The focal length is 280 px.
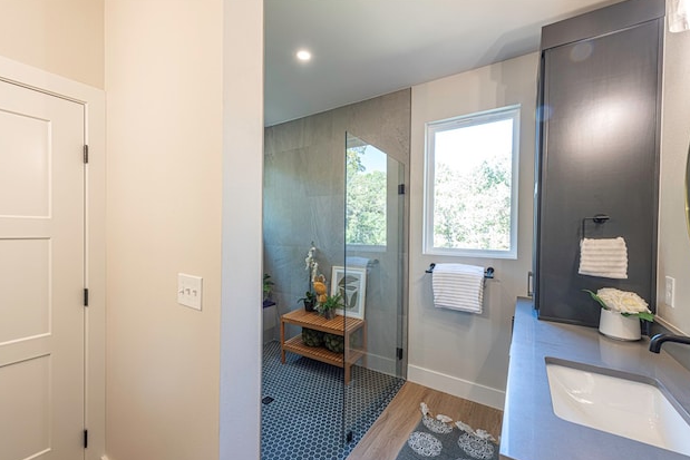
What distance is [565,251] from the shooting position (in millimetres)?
1504

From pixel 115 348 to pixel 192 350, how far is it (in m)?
0.74

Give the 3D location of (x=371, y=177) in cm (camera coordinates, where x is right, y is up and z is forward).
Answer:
(22, 42, 226)

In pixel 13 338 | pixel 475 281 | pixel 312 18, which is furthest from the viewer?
pixel 475 281

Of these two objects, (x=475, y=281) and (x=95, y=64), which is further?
(x=475, y=281)

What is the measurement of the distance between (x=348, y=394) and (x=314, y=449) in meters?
0.40

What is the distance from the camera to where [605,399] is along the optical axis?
0.97m

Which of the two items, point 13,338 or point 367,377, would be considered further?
point 367,377

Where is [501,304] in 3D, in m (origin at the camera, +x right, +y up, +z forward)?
(1.18, -0.56, 2.09)

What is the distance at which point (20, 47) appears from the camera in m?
1.21

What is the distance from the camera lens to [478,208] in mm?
2203

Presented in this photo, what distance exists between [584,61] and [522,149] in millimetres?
624

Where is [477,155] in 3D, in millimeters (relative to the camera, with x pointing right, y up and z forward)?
(1062, 596, 2221)

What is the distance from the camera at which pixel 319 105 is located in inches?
111

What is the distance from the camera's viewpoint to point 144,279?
124cm

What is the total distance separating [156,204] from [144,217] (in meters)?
0.13

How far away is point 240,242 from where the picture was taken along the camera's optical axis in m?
0.99

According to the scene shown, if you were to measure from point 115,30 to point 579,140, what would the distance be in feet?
8.08

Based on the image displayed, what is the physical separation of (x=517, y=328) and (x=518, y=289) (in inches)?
27.6

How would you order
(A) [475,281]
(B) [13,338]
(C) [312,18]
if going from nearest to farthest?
(B) [13,338] < (C) [312,18] < (A) [475,281]

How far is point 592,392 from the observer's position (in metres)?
1.00

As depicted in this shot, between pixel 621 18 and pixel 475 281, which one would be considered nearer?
pixel 621 18

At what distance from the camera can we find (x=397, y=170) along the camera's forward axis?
2431mm
